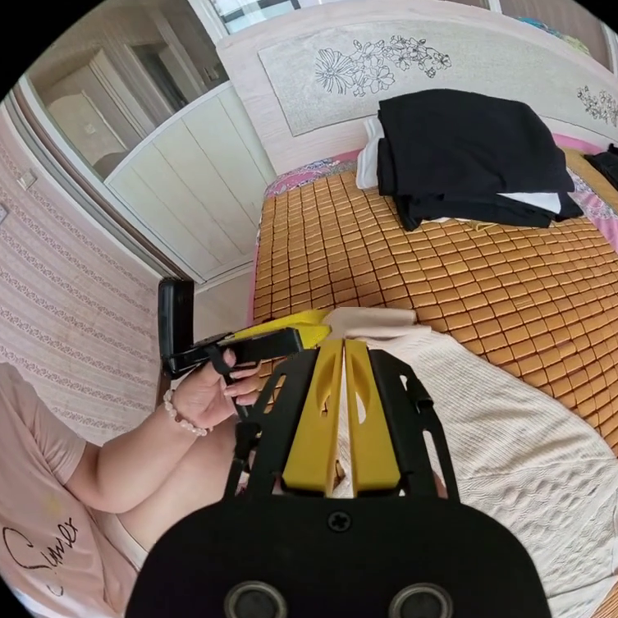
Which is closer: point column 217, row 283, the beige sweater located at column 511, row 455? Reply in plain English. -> Comparing how far point column 217, row 283 and the beige sweater located at column 511, row 455 are from the camera, the nearer is the beige sweater located at column 511, row 455.
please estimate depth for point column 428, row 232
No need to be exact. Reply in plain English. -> The distance between the lens and point column 428, row 232 is 377mm.
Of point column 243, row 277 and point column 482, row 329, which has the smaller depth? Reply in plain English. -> Between point column 243, row 277 and point column 482, row 329, the one that comes first in depth is point column 482, row 329.
